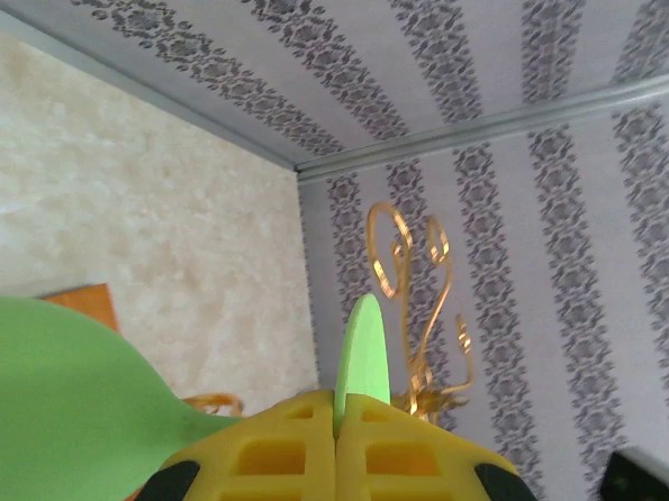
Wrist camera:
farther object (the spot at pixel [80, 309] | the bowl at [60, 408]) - The spot at pixel [80, 309]
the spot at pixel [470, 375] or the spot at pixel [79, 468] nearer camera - The spot at pixel [79, 468]
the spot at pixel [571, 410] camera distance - 74.5 cm
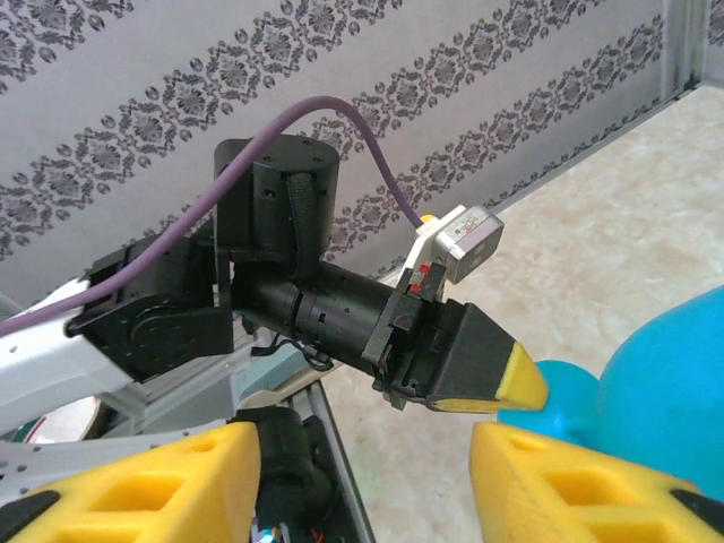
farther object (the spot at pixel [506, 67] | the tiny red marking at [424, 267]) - The spot at pixel [506, 67]
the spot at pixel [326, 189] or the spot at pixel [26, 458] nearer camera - The spot at pixel [326, 189]
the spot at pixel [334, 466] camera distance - 49.9 cm
